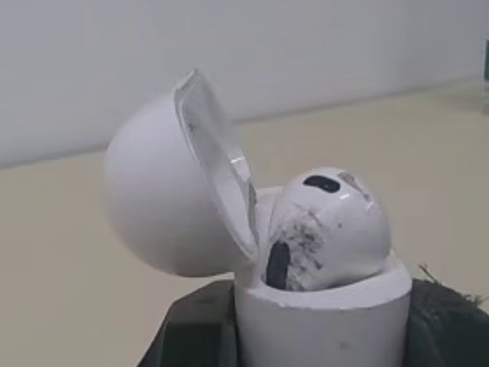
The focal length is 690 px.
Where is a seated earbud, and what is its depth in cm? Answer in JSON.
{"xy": [328, 234], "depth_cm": 7.6}
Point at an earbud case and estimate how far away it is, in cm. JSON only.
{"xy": [319, 350], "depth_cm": 7.5}
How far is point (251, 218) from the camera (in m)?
0.078
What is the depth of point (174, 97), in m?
0.073
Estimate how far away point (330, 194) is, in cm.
7.7
